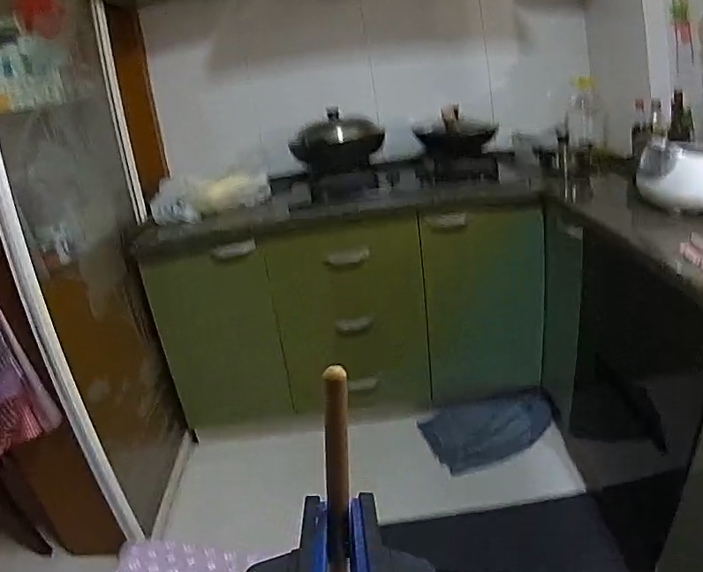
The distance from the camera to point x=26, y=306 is 3.4ft.
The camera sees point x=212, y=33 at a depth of 6.2ft.
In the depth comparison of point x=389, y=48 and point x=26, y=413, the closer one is point x=26, y=413.
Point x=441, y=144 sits 5.8ft from the camera.
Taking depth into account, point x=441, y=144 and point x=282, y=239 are 2.0ft apart.
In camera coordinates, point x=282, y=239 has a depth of 5.3ft.
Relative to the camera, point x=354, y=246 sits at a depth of 5.4ft.
